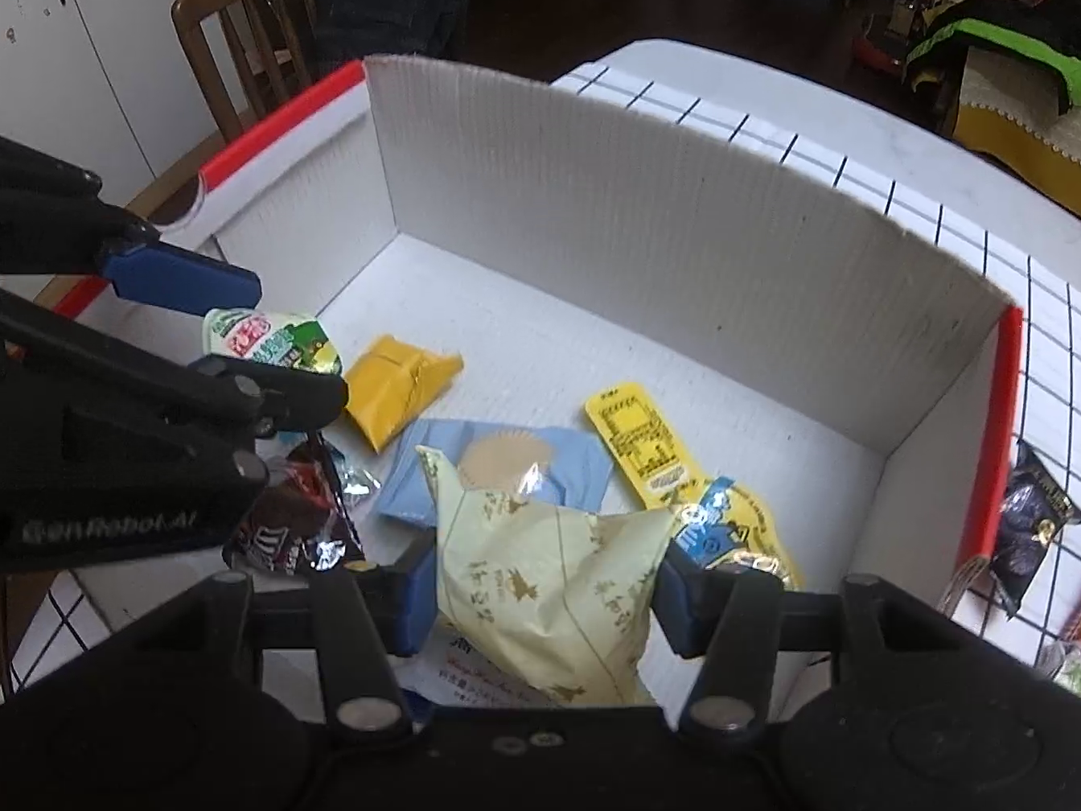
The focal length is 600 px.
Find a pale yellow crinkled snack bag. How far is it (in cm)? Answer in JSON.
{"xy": [545, 595], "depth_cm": 12.0}
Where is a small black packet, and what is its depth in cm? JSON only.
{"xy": [1032, 523], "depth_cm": 18.7}
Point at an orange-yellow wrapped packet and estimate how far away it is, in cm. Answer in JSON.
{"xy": [396, 386], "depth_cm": 23.1}
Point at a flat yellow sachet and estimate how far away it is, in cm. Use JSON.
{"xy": [638, 442], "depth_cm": 22.9}
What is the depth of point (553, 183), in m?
0.23
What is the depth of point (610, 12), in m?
2.03
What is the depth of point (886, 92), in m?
1.75
